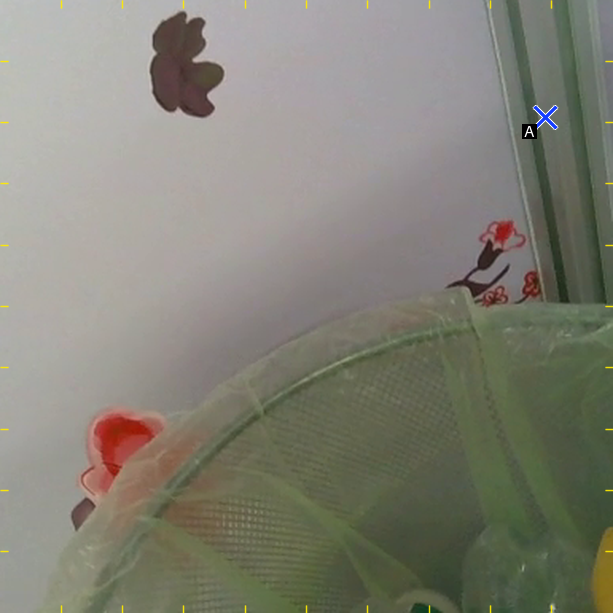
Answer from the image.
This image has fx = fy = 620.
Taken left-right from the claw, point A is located 14.0 cm to the right.
